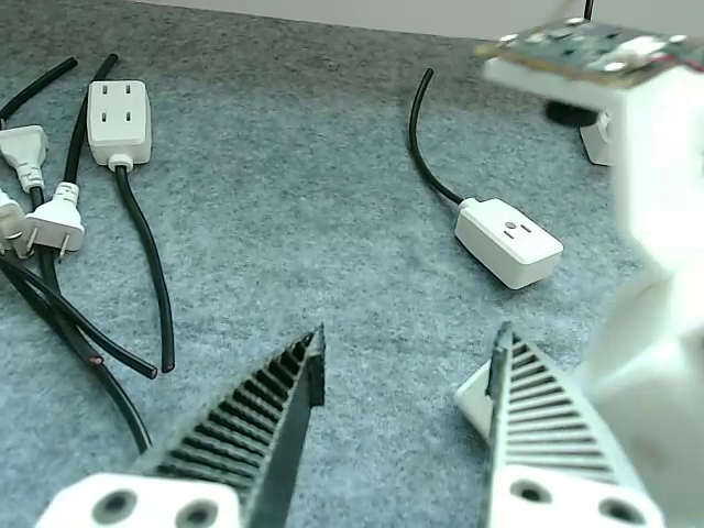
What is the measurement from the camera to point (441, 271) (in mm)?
253

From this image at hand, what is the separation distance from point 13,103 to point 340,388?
9.84 inches

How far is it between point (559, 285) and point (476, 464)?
0.362ft

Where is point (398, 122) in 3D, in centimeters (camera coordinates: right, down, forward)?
(3.1, -9.6, 33.2)

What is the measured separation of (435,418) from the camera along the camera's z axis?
203 millimetres

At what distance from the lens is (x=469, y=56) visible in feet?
1.319

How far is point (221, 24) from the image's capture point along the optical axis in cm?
37.9

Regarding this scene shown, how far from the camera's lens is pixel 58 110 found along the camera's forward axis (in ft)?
0.958

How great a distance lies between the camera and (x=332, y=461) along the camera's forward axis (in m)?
0.187

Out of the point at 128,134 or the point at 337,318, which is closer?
the point at 337,318

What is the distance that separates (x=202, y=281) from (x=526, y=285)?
155mm

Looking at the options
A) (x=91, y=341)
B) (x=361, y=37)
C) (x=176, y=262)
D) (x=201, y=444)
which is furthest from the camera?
(x=361, y=37)

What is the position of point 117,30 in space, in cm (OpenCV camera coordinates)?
(-16.7, -16.8, 35.5)

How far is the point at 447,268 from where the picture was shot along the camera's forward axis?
255 mm

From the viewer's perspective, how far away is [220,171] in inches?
10.92

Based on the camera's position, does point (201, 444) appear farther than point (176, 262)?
No

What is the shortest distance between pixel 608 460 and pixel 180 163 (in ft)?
0.836

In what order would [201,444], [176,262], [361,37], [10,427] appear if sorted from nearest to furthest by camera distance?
[201,444], [10,427], [176,262], [361,37]

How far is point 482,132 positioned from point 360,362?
20.0cm

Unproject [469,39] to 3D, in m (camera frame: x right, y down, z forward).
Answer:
(0.098, -0.190, 0.418)

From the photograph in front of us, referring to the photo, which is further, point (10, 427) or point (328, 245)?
point (328, 245)

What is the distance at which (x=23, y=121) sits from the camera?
28.2 cm

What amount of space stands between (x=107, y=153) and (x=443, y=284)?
0.185m
